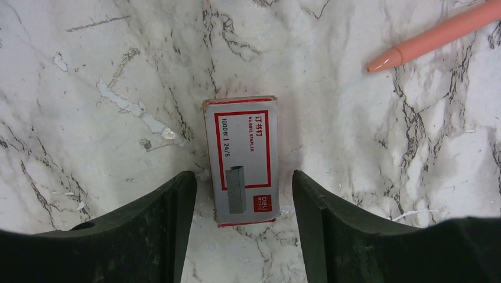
Q: Can you tell whether the red-and-white box is broader than 0.09 m? Yes or no?
A: No.
Q: Report the depth value at the red-and-white box. In m, please.
A: 0.131 m.
Q: What is the true 3D distance from the orange pen @ <461, 25> to the red-and-white box @ <240, 118>? In m, please.
A: 0.124 m.
